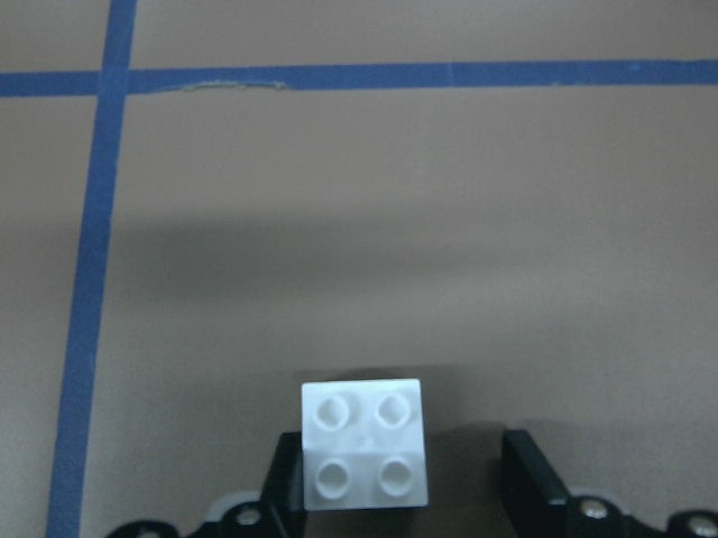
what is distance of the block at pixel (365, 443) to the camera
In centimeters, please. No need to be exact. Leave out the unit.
14
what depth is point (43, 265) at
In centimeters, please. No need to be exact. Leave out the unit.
17
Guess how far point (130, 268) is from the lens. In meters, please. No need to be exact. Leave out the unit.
0.17
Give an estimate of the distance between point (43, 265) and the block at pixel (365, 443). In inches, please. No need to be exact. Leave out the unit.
5
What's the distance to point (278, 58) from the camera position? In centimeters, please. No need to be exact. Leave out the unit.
19
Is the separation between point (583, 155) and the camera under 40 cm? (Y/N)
Y
